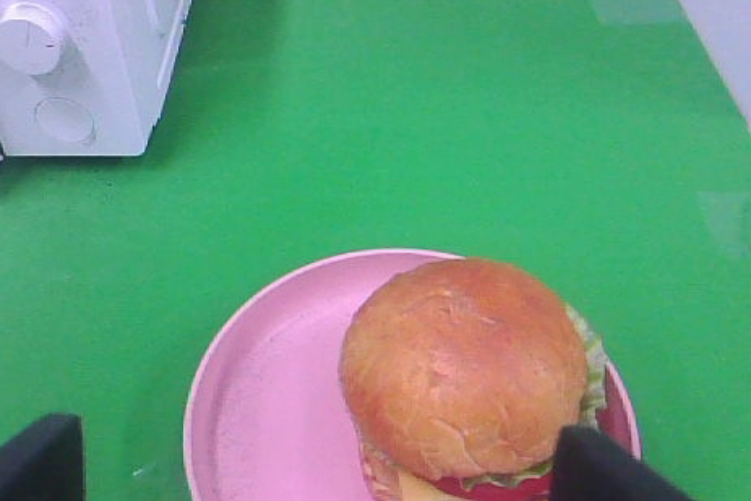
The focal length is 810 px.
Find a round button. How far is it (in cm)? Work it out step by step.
Pixel: (30, 36)
Edges: (11, 67), (48, 11)
Size in the image = √((48 − 11)² + (67 − 11)²) = 67 px
Physical size ≈ 3.9 cm
Depth = focal length × physical size ÷ size in the image = 810 × 3.9 ÷ 67 = 47.1 cm
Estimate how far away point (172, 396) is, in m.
0.42
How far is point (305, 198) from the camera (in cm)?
52.1
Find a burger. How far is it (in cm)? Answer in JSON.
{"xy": [466, 363], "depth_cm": 30.8}
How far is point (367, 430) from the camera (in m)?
0.33
